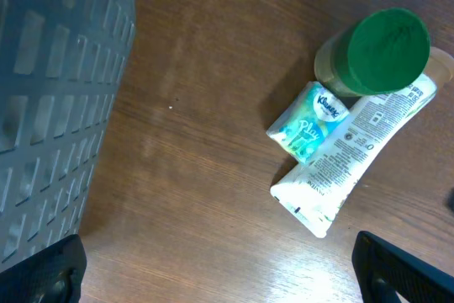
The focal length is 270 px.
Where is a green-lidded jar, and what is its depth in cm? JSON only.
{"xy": [370, 62], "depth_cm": 21.8}
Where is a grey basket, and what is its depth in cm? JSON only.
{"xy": [39, 50], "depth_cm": 12.1}
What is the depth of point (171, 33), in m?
0.296
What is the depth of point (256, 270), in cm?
34.4
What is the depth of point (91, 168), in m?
0.279
